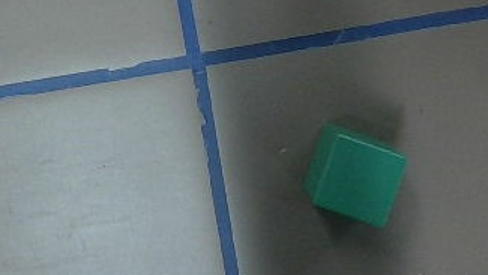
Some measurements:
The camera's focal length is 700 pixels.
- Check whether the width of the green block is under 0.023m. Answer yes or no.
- No
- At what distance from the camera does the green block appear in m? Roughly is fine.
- 0.45m
